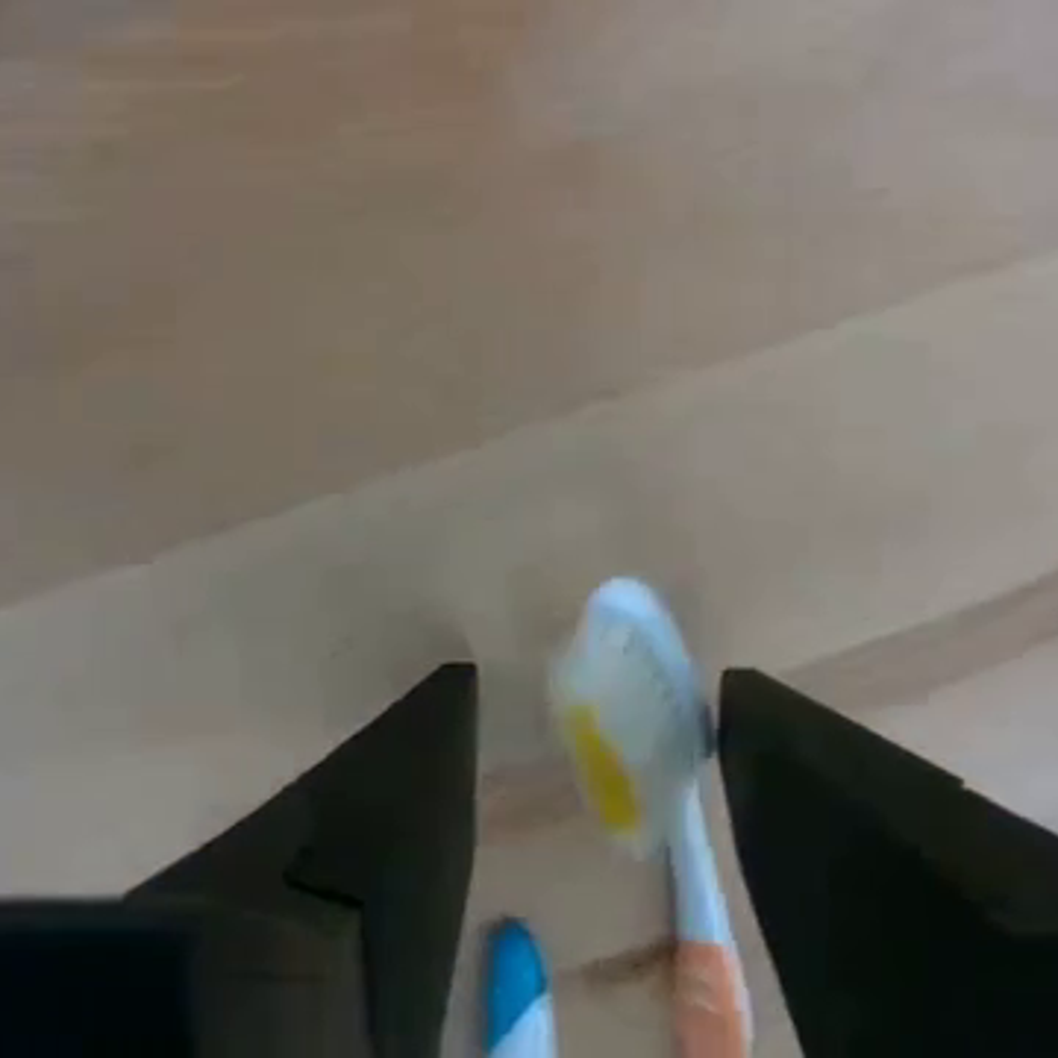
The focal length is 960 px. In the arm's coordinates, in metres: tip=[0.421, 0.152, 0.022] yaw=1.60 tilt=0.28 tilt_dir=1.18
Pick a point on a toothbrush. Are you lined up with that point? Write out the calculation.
Toothbrush: pixel (627, 680)
Where the gripper would land: (601, 703)
Error right in the picture: about 0.003 m
Error up in the picture: about 0.002 m
Picture right, in the arm's axes = (cos(yaw), sin(yaw)) = (cos(1.60), sin(1.60)) = (-0.029, 1.000)
Picture up, in the arm's axes = (-sin(yaw), cos(yaw)) = (-1.000, -0.029)
Move = error right * picture right + error up * picture up = 0.003 * (-0.029, 1.000) + 0.002 * (-1.000, -0.029) = (-0.002, 0.003) m
Goal = tip + move = (0.421, 0.152) + (-0.002, 0.003) = (0.419, 0.155) m
Length of the move = sqrt((-0.002)^2 + 0.003^2) = 0.004 m
Lined up (within 0.02 m)? 0.004 < 0.02, so yes
